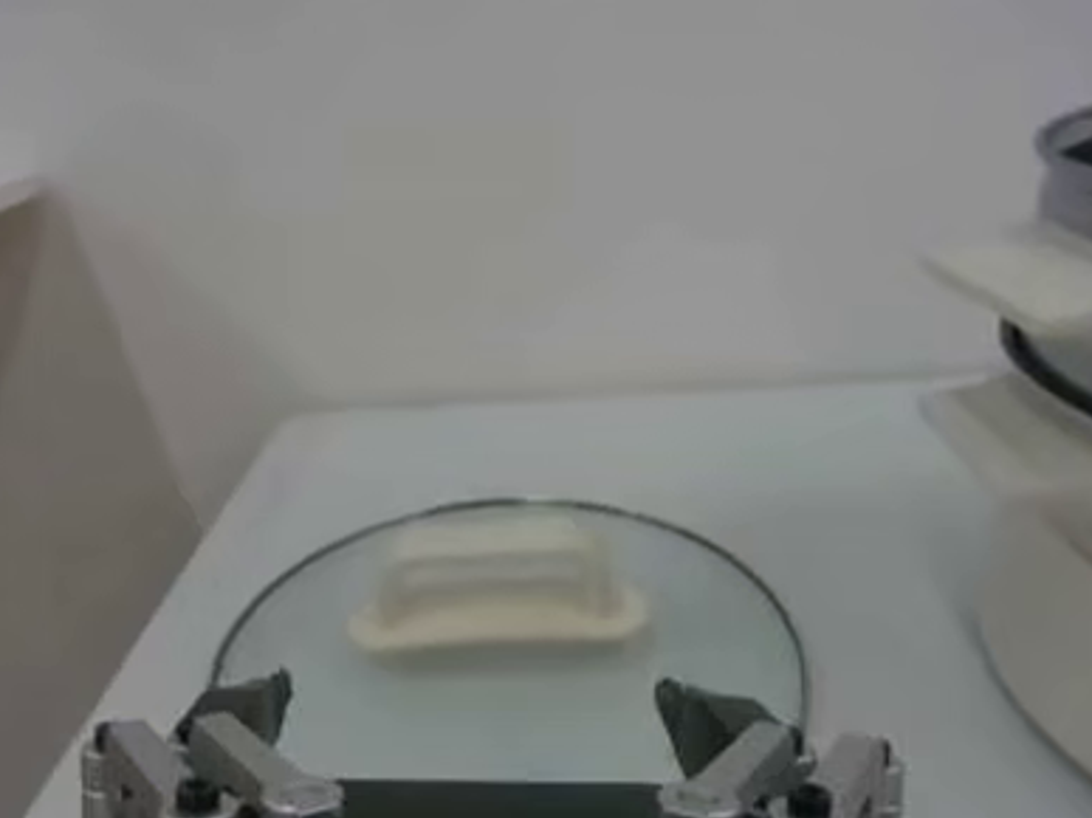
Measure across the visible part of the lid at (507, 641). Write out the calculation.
Real size ~ 27.0 cm
Edge pixels: (227, 641), (797, 641)
Apparent size = 797 - 227 = 570 px
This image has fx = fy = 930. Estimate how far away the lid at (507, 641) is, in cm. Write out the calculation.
Depth = focal length * real size / apparent size = 930 * 27.0 / 570 = 44.1 cm
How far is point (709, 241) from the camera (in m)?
0.636
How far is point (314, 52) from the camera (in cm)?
61.7
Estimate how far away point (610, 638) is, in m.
0.430
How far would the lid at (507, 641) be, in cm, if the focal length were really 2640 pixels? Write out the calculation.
Depth = focal length * real size / apparent size = 2640 * 27.0 / 570 = 125.1 cm
